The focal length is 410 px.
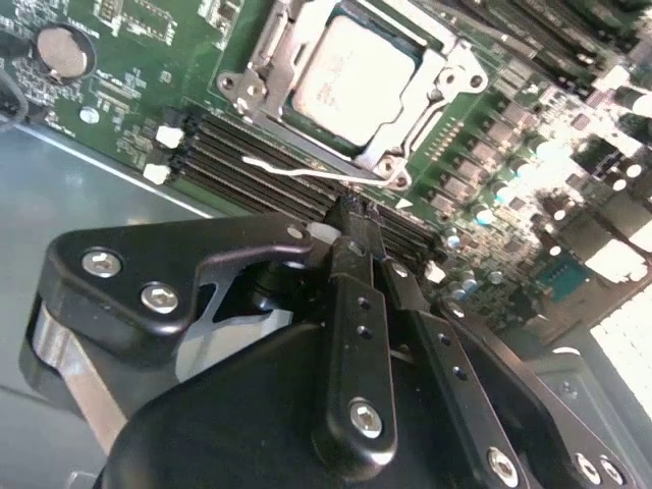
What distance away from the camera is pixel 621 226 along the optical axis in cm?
19.0

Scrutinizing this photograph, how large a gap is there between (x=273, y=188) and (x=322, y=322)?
129 millimetres

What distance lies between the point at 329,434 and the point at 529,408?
5.7 centimetres

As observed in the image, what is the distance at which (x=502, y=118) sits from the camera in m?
0.18

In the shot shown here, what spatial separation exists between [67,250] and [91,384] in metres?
0.02

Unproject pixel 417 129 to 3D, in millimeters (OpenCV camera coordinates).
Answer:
(42, -51, 183)

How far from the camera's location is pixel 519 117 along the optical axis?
177 millimetres

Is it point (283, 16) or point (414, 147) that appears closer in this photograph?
point (283, 16)

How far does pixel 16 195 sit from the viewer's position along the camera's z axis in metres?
0.19

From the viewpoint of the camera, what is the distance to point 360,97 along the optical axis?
6.82 inches

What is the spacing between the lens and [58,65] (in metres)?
0.17

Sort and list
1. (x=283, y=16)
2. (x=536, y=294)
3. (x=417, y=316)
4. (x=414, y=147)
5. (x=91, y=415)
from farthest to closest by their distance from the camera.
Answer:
(x=536, y=294)
(x=414, y=147)
(x=283, y=16)
(x=417, y=316)
(x=91, y=415)

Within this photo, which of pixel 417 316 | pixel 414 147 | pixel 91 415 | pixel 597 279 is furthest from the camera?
pixel 597 279

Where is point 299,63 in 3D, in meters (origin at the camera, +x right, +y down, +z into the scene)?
(-0.010, -0.075, 0.168)

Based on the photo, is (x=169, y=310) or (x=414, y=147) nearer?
(x=169, y=310)

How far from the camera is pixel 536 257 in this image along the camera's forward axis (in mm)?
225

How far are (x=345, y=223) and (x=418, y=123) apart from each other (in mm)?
73

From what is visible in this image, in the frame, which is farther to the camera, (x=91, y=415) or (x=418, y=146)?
(x=418, y=146)

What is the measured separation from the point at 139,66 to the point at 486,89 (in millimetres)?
154

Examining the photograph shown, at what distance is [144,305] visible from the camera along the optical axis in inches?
2.61

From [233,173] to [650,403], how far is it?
0.687ft

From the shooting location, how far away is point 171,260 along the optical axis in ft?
0.26

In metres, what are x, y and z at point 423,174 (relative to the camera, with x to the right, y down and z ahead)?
(0.049, -0.034, 0.200)
